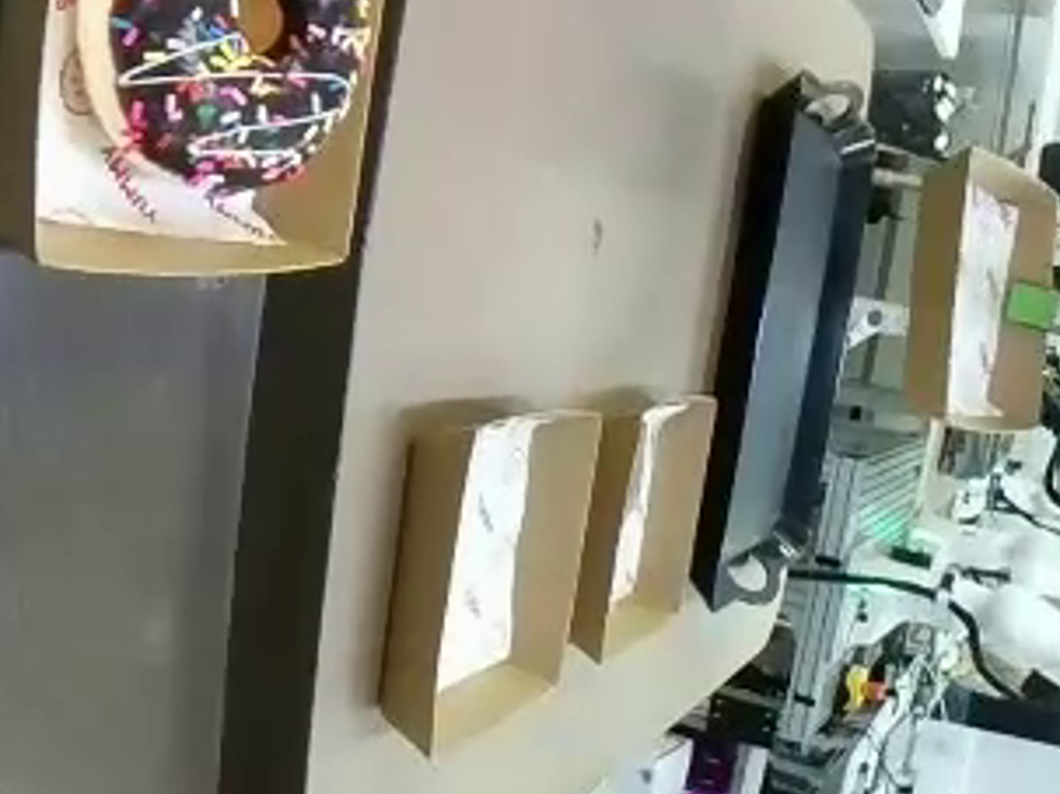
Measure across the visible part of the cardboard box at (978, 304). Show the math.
True size ≈ 14.2 cm
Opposite edges: (966, 424), (995, 156)
Size in the image = √((995 − 966)² + (424 − 156)²) = 270 px
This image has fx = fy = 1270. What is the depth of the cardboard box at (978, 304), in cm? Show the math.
Distance from the camera = focal length × true size ÷ size in the image = 1270 × 14.2 ÷ 270 = 66.8 cm
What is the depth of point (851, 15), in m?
1.001
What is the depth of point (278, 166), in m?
0.319
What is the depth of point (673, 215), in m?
0.723
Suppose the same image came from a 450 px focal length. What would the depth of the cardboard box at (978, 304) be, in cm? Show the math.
Distance from the camera = focal length × true size ÷ size in the image = 450 × 14.2 ÷ 270 = 23.7 cm
